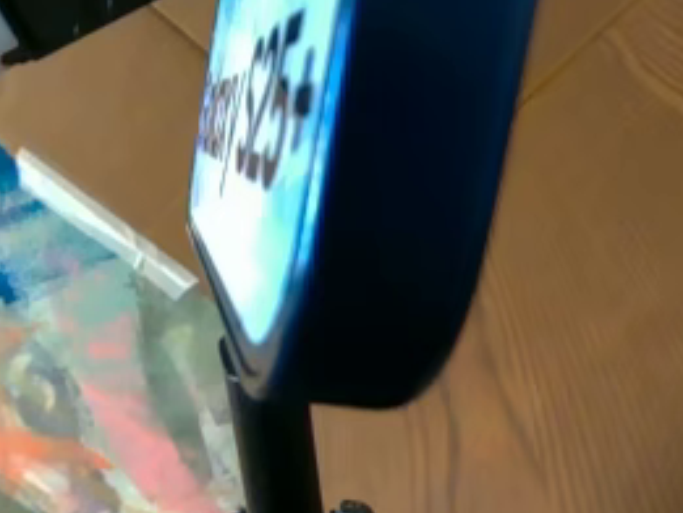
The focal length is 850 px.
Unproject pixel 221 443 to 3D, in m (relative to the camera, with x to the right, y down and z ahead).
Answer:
(-0.151, 0.232, 1.045)

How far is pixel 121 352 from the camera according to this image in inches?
38.67

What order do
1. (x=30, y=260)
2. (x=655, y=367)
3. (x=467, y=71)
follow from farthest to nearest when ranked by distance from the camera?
(x=30, y=260) > (x=655, y=367) > (x=467, y=71)

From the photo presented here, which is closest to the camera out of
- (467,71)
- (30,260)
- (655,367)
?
(467,71)

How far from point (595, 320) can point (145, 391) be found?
629 millimetres

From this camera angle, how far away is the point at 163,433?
103.7cm

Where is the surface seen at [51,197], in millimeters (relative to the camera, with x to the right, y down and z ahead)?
(-309, -63, 880)

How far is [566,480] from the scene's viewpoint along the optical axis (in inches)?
18.21

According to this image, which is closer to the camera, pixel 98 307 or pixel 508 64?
pixel 508 64

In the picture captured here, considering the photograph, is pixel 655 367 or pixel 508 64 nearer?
pixel 508 64

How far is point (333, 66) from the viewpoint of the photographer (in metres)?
0.047

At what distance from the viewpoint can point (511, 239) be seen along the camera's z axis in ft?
2.211

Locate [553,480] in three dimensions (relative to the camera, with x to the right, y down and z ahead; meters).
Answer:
(0.114, 0.122, 0.471)

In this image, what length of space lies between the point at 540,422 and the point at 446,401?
0.325ft

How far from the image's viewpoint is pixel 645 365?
474 mm

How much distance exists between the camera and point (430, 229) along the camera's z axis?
49 mm

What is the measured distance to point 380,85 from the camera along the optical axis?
0.047 m

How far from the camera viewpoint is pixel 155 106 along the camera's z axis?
0.835 meters

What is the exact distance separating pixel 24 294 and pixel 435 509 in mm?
598

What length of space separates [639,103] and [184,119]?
0.424 m

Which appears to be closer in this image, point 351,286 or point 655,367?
point 351,286

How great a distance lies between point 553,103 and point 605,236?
230 millimetres

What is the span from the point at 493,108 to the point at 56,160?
0.870 metres
